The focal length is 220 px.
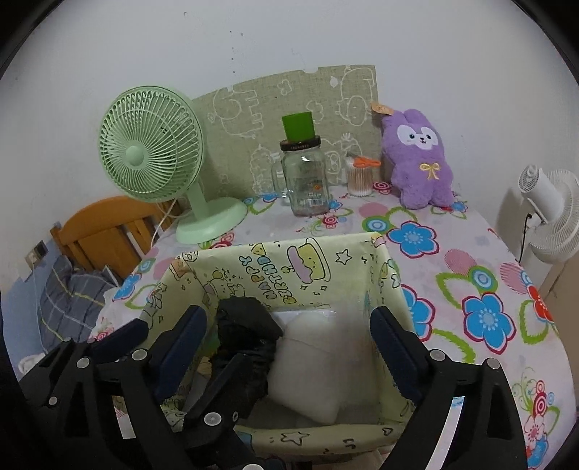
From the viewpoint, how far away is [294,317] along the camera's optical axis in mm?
211

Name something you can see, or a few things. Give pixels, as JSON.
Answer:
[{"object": "clear packet", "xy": [318, 365]}]

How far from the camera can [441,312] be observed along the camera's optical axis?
7.63 inches

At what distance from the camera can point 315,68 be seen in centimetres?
35.0

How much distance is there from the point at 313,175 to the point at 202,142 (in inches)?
7.41

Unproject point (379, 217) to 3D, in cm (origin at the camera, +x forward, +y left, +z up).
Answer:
(36.2, -15.8, 5.3)

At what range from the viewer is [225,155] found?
0.49 m

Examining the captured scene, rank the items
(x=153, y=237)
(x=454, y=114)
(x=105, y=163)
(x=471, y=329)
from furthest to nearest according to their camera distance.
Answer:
(x=153, y=237)
(x=454, y=114)
(x=105, y=163)
(x=471, y=329)

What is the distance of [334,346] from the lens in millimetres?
167

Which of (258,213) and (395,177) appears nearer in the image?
(395,177)

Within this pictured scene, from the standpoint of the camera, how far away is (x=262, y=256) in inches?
7.53

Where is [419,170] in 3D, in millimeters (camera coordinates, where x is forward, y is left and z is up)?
(331, -236, 138)

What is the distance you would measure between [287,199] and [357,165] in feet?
0.58

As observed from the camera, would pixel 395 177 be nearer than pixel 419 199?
No

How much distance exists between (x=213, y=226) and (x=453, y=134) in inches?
23.58

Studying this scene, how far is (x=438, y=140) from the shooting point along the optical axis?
1.083 feet

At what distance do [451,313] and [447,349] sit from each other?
0.152ft

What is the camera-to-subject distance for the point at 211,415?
0.06 meters
